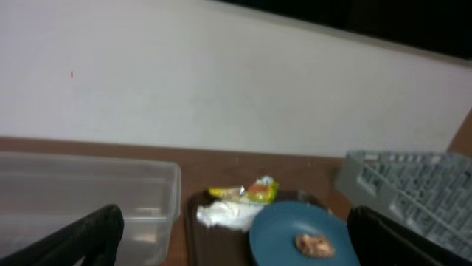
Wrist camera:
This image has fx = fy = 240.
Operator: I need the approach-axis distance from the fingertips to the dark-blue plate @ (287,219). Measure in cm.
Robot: 25.9 centimeters
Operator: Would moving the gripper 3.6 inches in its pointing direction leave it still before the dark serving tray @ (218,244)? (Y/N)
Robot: Y
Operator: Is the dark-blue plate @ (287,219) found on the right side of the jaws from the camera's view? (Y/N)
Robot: Y
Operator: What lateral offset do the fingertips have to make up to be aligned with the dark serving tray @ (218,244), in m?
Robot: 0.031 meters left
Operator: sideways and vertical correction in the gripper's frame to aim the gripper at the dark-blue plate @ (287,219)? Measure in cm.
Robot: 9.4 centimeters right and 26.6 centimeters down
